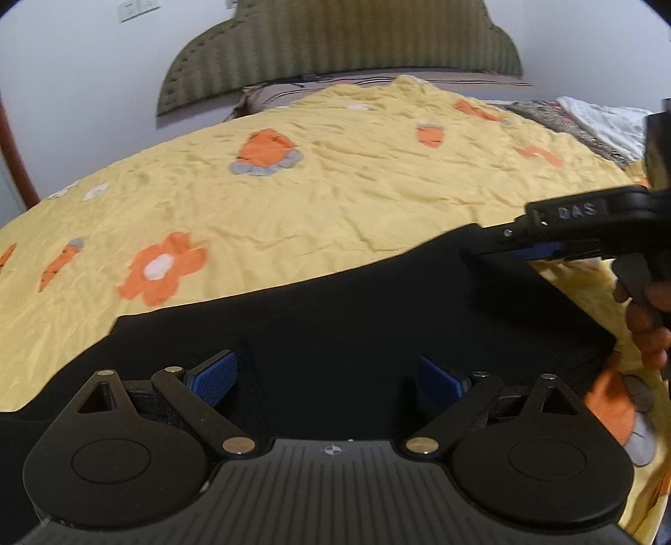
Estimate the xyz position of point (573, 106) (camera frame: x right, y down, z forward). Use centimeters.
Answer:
(83.2, -61.5, 70.2)

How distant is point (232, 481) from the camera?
0.050m

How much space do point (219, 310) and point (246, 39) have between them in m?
1.334

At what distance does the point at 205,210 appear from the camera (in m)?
0.335

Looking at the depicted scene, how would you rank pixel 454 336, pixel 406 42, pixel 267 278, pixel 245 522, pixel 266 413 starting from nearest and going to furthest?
pixel 245 522 → pixel 266 413 → pixel 454 336 → pixel 267 278 → pixel 406 42

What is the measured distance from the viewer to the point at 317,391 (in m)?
0.172

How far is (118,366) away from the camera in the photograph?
0.595 ft

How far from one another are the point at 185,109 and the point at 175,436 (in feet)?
4.801

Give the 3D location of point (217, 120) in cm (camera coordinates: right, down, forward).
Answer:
(-51.6, -74.1, 121.3)

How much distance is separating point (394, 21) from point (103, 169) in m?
1.435

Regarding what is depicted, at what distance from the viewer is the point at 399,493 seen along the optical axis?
0.048 m

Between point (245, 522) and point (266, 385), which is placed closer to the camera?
point (245, 522)

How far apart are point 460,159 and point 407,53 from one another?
53.35 inches

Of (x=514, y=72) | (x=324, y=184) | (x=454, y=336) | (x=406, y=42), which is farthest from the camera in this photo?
(x=514, y=72)

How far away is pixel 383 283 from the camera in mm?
223

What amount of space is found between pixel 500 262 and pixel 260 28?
1.372 m

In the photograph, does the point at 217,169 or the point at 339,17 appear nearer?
the point at 217,169

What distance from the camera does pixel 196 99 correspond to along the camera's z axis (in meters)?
1.091

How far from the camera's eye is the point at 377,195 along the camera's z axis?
0.322 metres

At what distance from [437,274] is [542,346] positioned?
0.092 metres

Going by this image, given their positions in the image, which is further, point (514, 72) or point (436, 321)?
point (514, 72)

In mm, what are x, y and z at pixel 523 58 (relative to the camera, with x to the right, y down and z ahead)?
(1365, -1612, 1469)

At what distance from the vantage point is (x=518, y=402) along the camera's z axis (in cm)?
7.9
